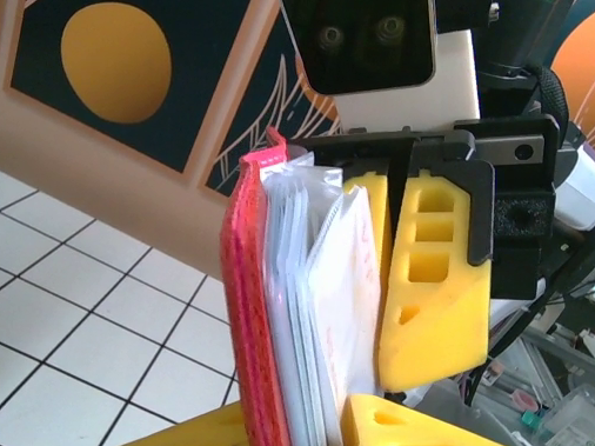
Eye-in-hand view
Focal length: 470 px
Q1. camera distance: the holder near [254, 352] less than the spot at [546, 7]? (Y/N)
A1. Y.

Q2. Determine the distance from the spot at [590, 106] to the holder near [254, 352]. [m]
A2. 0.761 m.

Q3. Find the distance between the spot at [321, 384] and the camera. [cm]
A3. 6.6 cm.

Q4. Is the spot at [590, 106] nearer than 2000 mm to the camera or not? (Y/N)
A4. Y.

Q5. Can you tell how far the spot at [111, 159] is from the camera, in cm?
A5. 79.2 cm.

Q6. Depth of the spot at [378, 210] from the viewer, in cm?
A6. 14.2 cm.

